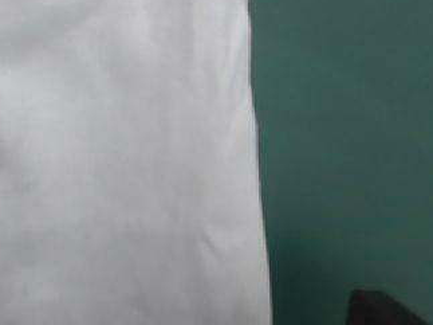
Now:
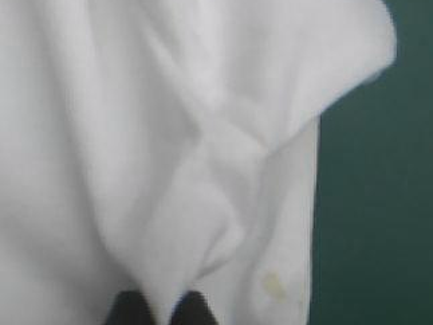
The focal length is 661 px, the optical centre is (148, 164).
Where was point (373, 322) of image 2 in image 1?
out of view
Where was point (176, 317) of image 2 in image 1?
on the gripper
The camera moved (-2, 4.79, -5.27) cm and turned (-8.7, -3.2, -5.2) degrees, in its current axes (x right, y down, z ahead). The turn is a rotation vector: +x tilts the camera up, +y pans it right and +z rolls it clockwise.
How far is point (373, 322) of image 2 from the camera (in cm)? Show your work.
Same point in image 1: out of view, so can't triangulate
Depth ~ 22.2 cm
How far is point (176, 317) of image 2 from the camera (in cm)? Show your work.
Same point in image 1: it moves with the camera, so can't triangulate
Depth ~ 10.6 cm
